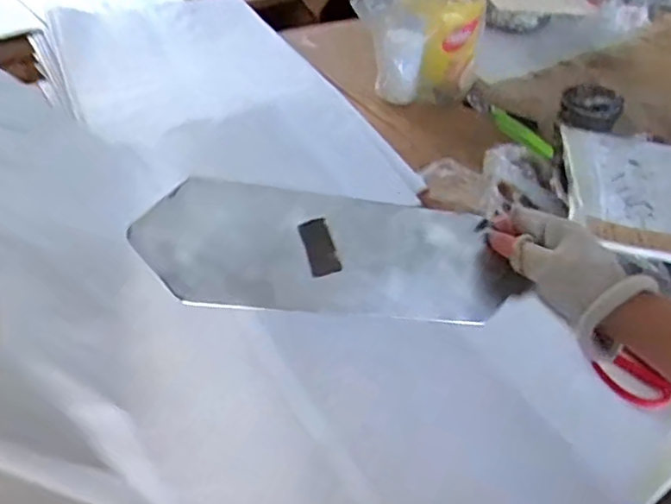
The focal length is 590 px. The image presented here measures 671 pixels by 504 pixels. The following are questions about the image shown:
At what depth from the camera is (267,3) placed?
1917mm

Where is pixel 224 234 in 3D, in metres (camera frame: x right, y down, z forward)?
(-0.084, -0.013, 0.447)

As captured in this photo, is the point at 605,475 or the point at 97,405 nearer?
the point at 97,405

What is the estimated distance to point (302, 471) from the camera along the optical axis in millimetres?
494

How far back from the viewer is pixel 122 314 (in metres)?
0.52

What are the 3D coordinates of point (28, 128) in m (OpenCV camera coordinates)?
(-0.293, -0.118, 0.562)

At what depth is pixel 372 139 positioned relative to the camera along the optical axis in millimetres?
784

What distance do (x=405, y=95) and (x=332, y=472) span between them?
696 millimetres

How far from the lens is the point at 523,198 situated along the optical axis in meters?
0.83

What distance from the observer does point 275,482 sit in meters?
0.48

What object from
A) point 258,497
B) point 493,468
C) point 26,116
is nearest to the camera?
point 258,497

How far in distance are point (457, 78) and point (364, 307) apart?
0.71 m

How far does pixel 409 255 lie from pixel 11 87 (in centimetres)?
42.7

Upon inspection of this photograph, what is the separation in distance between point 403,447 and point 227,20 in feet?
2.59

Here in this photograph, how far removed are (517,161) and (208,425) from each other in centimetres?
55.6

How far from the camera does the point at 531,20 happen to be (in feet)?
4.40

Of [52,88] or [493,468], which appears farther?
[52,88]

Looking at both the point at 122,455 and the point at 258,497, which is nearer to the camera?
the point at 122,455

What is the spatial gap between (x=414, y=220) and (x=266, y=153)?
308 mm

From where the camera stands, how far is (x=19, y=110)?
569mm

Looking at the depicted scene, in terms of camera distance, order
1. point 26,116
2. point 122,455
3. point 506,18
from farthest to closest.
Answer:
1. point 506,18
2. point 26,116
3. point 122,455

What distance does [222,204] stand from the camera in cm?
45.0

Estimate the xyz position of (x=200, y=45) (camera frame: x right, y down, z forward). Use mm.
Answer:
(-220, -336, 956)
